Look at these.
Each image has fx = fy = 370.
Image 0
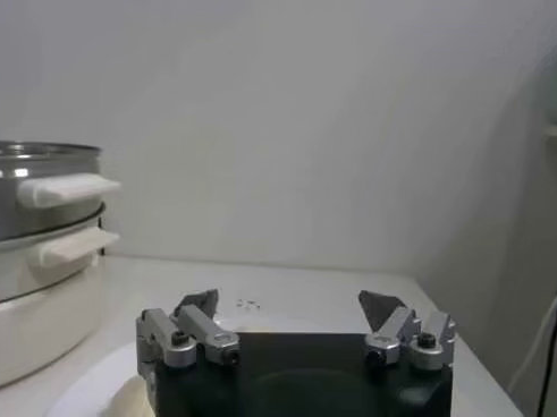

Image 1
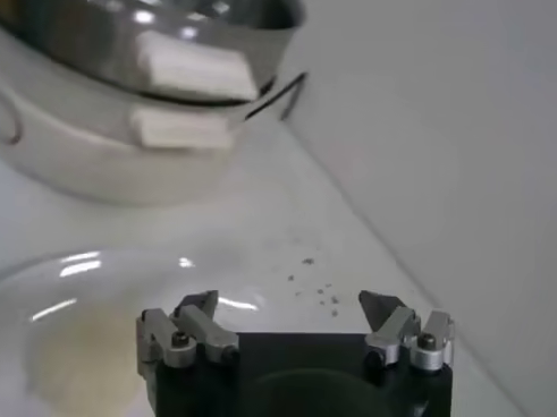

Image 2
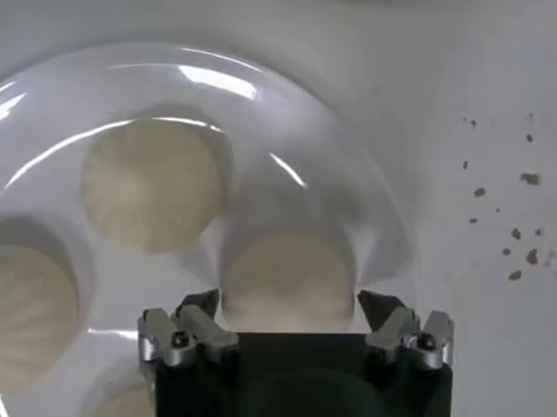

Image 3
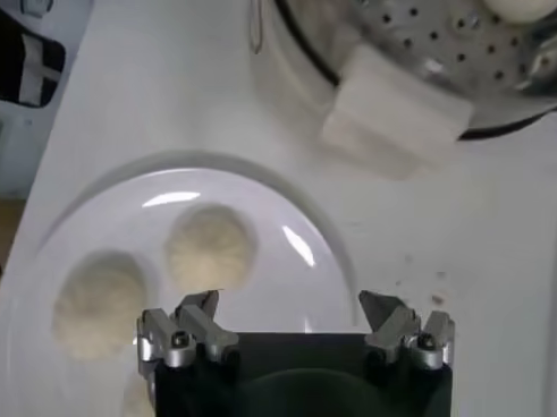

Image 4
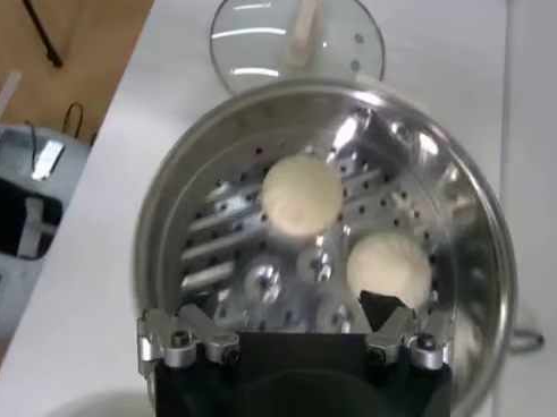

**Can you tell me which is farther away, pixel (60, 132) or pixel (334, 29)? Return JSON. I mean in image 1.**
{"result": "pixel (334, 29)"}

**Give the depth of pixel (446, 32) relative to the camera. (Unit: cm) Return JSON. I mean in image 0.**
{"result_cm": 59.2}

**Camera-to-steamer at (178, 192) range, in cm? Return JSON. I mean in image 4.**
{"result_cm": 33.5}

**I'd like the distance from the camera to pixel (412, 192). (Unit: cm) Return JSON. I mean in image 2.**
{"result_cm": 26.0}

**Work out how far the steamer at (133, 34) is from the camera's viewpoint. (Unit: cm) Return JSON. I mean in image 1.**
{"result_cm": 26.5}

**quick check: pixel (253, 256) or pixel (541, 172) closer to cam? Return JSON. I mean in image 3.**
{"result": "pixel (253, 256)"}

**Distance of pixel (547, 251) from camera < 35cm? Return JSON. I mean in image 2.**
{"result": true}

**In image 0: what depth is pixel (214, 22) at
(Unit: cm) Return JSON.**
{"result_cm": 60.9}

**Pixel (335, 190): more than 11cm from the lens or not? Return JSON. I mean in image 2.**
{"result": true}

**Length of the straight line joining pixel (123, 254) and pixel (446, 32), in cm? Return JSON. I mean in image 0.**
{"result_cm": 68.3}

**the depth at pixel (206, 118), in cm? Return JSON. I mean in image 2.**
{"result_cm": 23.3}

